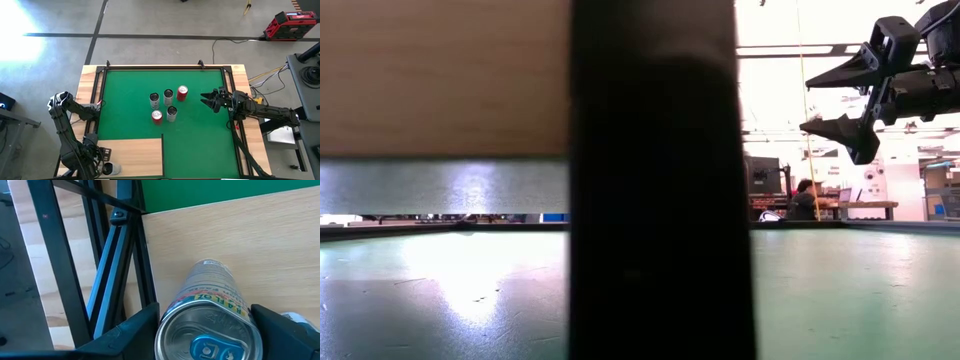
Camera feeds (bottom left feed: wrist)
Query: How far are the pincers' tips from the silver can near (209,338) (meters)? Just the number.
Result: 0.026
